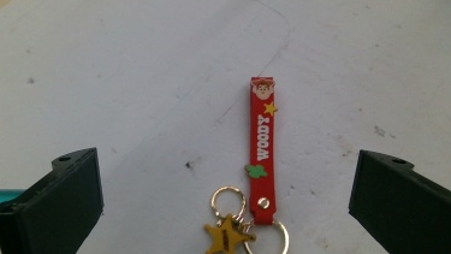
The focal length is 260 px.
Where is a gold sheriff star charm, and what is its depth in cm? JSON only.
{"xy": [226, 236], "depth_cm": 16.6}
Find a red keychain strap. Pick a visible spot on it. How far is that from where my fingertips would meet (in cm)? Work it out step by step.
Where the fingertips would meet: pixel (222, 161), depth ≈ 11.4 cm
Red keychain strap: pixel (260, 166), depth ≈ 18.2 cm
Ahead = object depth − fingertip depth = 18.2 − 11.4 = 6.8 cm
Right of the fingertips ≈ 3.2 cm
Down from the fingertips ≈ 0.8 cm
Straight-line distance = √(ahead² + right² + down²) = √(6.8² + 3.2² + 0.8²) = 7.6 cm
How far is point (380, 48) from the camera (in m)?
0.225
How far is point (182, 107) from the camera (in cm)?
20.8
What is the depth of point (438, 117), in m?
0.201
